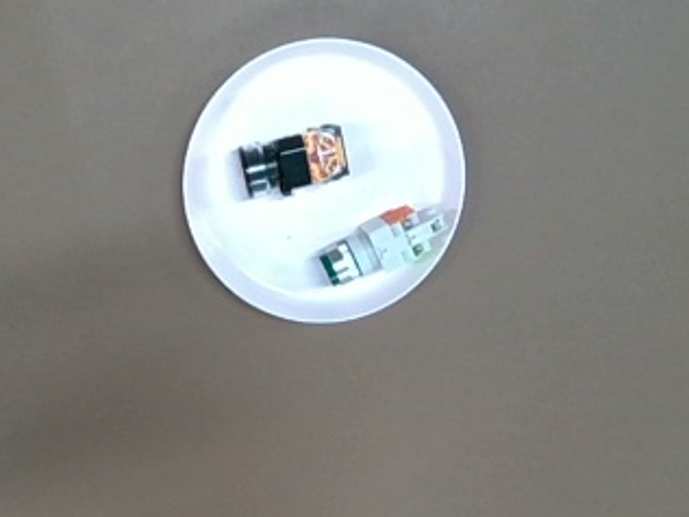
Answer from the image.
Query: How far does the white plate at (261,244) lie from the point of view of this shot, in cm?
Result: Approx. 57.1 centimeters.
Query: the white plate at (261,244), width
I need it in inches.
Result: Approx. 7.2 inches.
